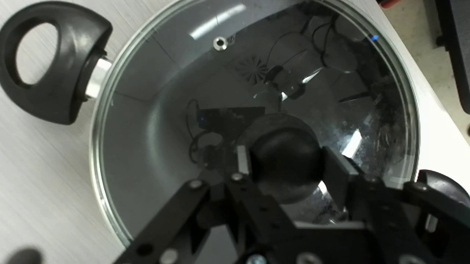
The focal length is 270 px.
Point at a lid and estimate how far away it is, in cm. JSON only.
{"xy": [229, 62], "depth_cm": 20.4}
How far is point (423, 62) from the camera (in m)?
1.403
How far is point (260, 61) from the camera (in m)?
0.207
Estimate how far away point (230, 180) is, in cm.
12.4
